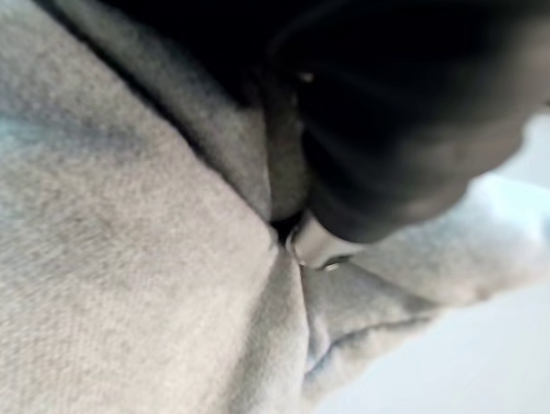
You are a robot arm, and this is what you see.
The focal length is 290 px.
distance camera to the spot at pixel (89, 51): 3.2 inches
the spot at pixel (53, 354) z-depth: 2.7 inches
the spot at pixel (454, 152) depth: 2.2 inches
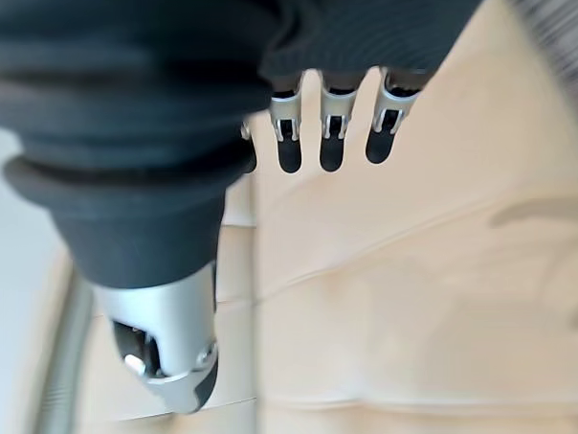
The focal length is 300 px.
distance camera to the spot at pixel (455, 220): 12.7 inches
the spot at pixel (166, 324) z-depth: 2.7 inches
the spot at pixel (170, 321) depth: 2.7 inches
